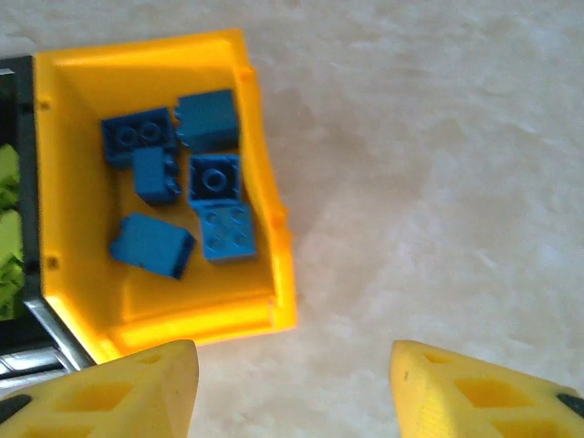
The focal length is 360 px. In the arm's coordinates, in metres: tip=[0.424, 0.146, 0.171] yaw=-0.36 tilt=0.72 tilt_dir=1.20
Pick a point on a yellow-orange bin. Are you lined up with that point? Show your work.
Yellow-orange bin: at (269, 237)
Where the gripper would land if it went straight down: (289, 334)
Offset right in the picture ≈ -0.011 m
Offset up in the picture ≈ 0.052 m
Picture right, in the arm's axes = (cos(yaw), sin(yaw)) = (cos(-0.36), sin(-0.36)) = (0.936, -0.352)
Picture up, in the arm's axes = (-sin(yaw), cos(yaw)) = (0.352, 0.936)
Move = offset right × picture right + offset up × picture up = -0.011 × (0.936, -0.352) + 0.052 × (0.352, 0.936) = (0.008, 0.053) m
Goal = tip + move = (0.424, 0.146) + (0.008, 0.053) = (0.432, 0.199) m
Distance to move = √(0.008² + 0.053²) = 0.054 m
Lined up (within 0.02 m)? 0.054 ≥ 0.02, so no
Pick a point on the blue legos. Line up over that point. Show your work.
Blue legos: at (214, 178)
Where the gripper would land if it went straight down: (289, 334)
Offset right in the picture ≈ -0.049 m
Offset up in the picture ≈ 0.098 m
Picture right, in the arm's axes = (cos(yaw), sin(yaw)) = (cos(-0.36), sin(-0.36)) = (0.936, -0.352)
Picture up, in the arm's axes = (-sin(yaw), cos(yaw)) = (0.352, 0.936)
Move = offset right × picture right + offset up × picture up = -0.049 × (0.936, -0.352) + 0.098 × (0.352, 0.936) = (-0.011, 0.109) m
Goal = tip + move = (0.424, 0.146) + (-0.011, 0.109) = (0.413, 0.255) m
Distance to move = √((-0.011)² + 0.109²) = 0.110 m
Already lined up (within 0.02 m)? 0.110 ≥ 0.02, so no
